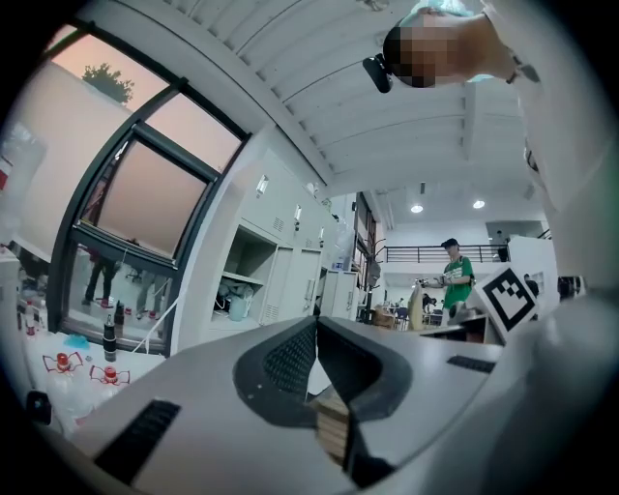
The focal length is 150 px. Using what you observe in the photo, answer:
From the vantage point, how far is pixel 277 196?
0.766m

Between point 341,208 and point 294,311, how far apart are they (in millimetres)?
2277

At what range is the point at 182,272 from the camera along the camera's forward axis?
2.779ft

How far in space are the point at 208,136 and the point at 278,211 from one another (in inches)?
46.55

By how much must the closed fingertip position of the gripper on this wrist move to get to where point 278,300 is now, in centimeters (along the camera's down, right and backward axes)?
(20.7, -17.0, -56.6)

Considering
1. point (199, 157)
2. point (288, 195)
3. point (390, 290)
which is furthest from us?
point (390, 290)

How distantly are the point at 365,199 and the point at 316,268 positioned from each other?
5.216 metres

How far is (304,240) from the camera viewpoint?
0.955m

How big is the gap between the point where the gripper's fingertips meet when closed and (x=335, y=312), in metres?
1.052

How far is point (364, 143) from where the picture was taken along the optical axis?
4.960ft

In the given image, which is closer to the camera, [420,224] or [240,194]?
[240,194]

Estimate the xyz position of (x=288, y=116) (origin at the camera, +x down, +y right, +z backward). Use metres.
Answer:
(-1.436, -0.250, -1.281)

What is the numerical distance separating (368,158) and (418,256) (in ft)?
18.407

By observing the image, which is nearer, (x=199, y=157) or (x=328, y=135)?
(x=199, y=157)

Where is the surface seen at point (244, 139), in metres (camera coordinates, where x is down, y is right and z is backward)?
(-1.151, -0.720, -1.278)

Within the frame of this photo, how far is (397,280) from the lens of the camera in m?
5.507

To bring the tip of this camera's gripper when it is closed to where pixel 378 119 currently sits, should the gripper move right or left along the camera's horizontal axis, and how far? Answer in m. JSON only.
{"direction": "right", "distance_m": 0.705}

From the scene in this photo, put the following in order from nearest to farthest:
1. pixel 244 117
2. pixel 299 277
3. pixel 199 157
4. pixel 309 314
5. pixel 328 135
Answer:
pixel 309 314
pixel 299 277
pixel 199 157
pixel 244 117
pixel 328 135

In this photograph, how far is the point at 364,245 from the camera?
452.9 centimetres

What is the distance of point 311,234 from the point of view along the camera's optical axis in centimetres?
102.4

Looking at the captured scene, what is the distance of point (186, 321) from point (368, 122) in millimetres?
2255

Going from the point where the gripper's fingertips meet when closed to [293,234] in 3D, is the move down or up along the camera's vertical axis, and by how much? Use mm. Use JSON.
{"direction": "up", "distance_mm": 127}

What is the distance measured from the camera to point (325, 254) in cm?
117.1

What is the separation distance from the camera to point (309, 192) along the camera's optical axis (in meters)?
1.009

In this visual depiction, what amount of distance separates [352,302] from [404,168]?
68.97 inches

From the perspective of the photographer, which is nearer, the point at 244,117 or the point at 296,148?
the point at 244,117

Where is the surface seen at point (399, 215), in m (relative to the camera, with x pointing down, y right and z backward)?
(-1.390, 3.880, -5.767)
